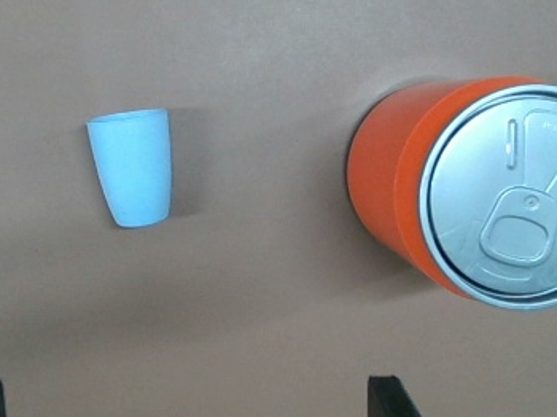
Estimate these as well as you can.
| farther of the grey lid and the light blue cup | the light blue cup |
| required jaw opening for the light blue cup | 7.0 cm |
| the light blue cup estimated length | 11.2 cm |
